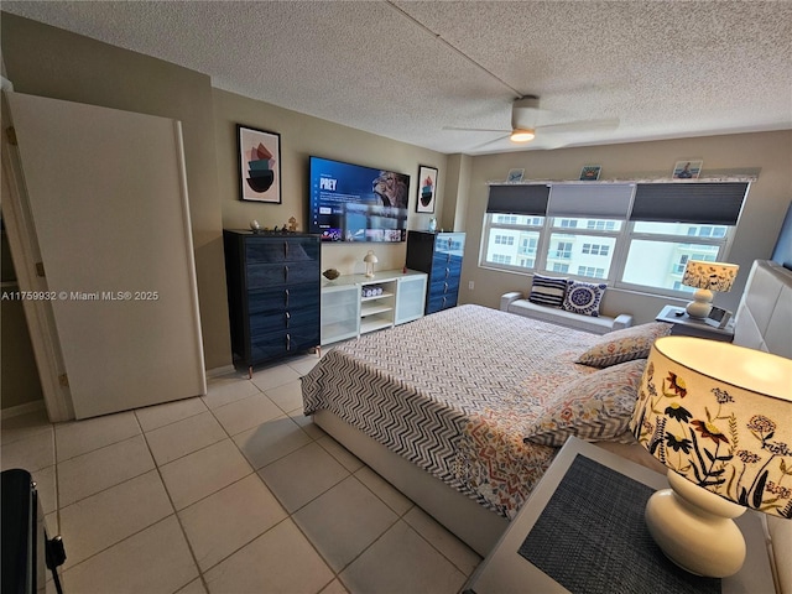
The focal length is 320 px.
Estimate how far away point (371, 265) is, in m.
3.844
